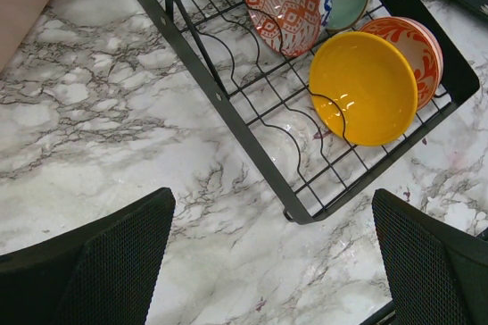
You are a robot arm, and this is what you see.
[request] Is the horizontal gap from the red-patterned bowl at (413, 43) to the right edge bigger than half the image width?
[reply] no
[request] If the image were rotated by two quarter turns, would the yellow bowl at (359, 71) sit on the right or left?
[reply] left
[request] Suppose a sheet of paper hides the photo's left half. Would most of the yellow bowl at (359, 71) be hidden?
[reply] no
